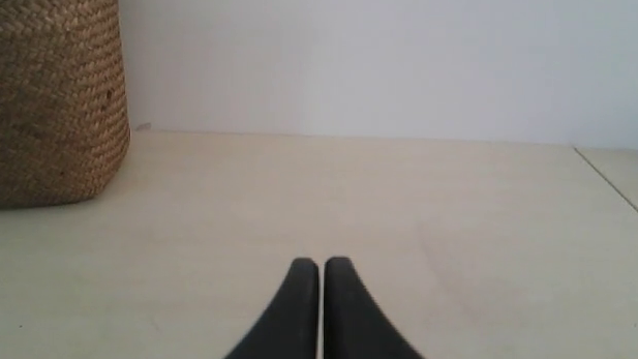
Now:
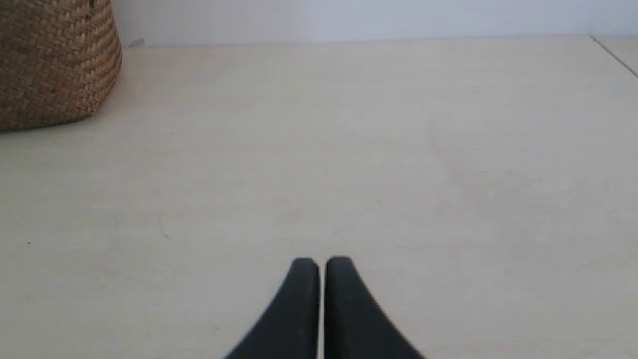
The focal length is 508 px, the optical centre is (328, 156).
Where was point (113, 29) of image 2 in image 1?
[125, 117]
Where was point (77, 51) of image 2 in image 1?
[89, 137]
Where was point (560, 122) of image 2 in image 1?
[542, 231]
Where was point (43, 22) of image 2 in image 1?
[62, 111]
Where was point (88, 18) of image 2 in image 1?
[104, 108]
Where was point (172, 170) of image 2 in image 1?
[167, 258]
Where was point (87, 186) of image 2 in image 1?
[83, 271]
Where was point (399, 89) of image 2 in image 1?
[391, 187]
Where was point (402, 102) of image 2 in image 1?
[393, 201]
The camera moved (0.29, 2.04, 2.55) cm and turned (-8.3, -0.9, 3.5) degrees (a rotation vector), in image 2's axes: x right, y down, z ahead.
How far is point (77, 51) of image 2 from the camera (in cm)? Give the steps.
Match in image 1: (89, 137)
Lens distortion: small
Corrected for the turn = (89, 137) rotated by (8.3, 0.9, -3.5) degrees = (92, 77)
Disparity in y = 77 - 51 = 26 px
Pixels from centre = 77 - 156 = -79 px
Depth = (focal length * move down - pixels from centre * move ahead) / disparity = (508 * 2.04 - (-79) * 2.55) / 26 = (1036.32 - (-201.45)) / 26 = 1237.77 / 26 = 47.6 cm
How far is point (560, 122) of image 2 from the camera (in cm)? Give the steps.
Match in image 1: (542, 231)
Lens distortion: small
Corrected for the turn = (542, 231) rotated by (8.3, 0.9, -3.5) degrees = (551, 144)
Disparity in y = 144 - 122 = 22 px
Pixels from centre = 144 - 156 = -12 px
Depth = (focal length * move down - pixels from centre * move ahead) / disparity = (508 * 2.04 - (-12) * 2.55) / 22 = (1036.32 - (-30.6)) / 22 = 1066.92 / 22 = 48.5 cm
